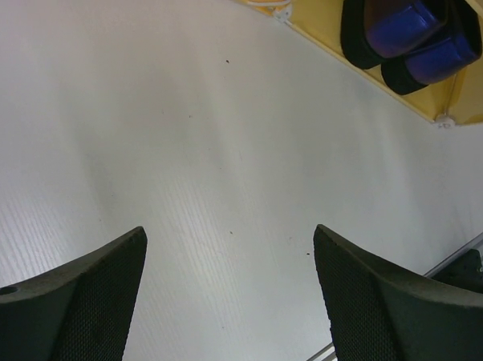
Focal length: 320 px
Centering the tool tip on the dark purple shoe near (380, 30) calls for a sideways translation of 0.182 m to the right.
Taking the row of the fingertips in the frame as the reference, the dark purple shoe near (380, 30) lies above it.
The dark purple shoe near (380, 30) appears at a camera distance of 0.373 m.
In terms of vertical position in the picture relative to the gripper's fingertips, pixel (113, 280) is further down.
